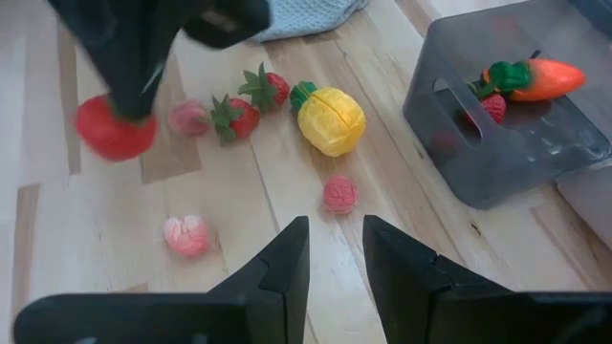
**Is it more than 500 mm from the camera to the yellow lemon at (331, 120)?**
no

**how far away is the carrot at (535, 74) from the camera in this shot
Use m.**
It's 0.281 m away.

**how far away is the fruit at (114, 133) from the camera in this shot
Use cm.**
15.7 cm.

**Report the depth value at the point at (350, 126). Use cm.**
23.3 cm or so.

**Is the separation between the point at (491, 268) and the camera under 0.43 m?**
yes

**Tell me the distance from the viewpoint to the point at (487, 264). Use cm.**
Somewhere near 23.2 cm.

